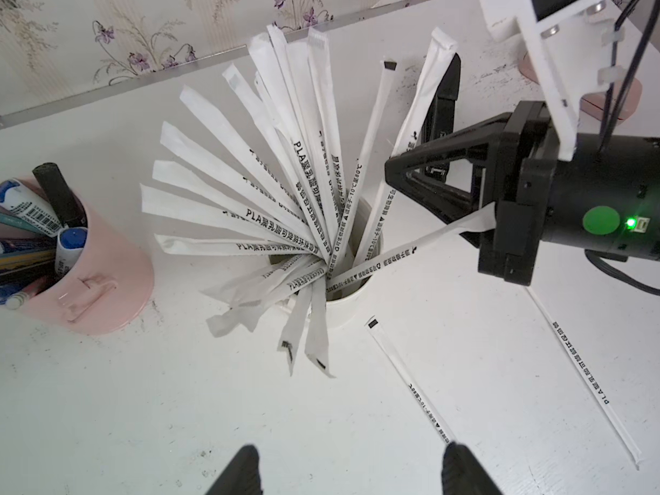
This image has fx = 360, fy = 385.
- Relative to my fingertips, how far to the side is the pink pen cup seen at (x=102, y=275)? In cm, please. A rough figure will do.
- left 20 cm
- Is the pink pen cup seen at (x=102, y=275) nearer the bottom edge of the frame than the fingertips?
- no
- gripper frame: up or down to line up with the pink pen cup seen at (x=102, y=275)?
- down
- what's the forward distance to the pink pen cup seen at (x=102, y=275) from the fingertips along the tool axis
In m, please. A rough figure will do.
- 0.19 m
